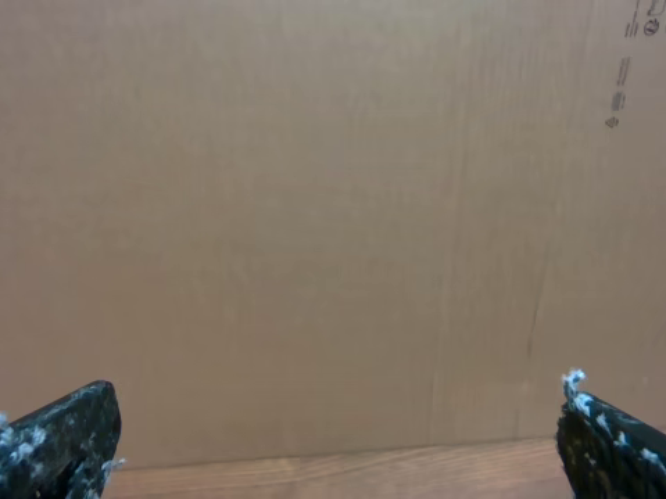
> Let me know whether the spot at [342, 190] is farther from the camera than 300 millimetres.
yes
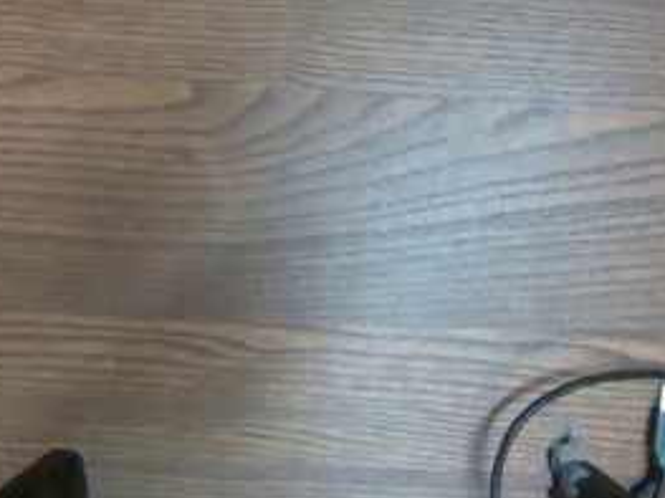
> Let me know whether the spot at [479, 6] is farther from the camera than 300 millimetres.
yes
